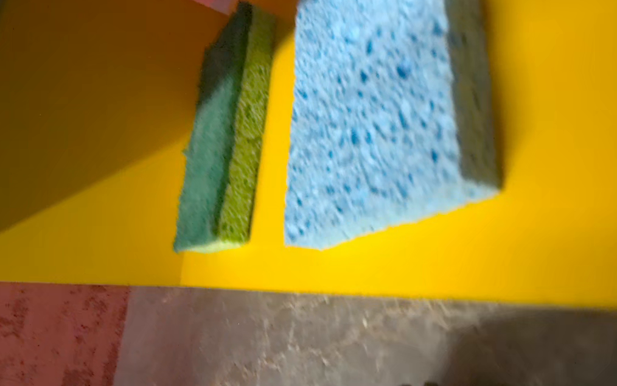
The distance of the blue sponge at [378, 83] from the spot at [609, 111] is about 53 mm.
From the camera's viewpoint, the closer of the blue sponge at [378, 83] and the spot at [552, 3] is the spot at [552, 3].
Going straight from the spot at [472, 173] to the spot at [45, 99] covers 291 mm.
From the camera's viewpoint, the closer of the spot at [609, 111] and the spot at [45, 99] is the spot at [609, 111].
Looking at the spot at [296, 279] and the spot at [483, 319], the camera sits closer to the spot at [483, 319].
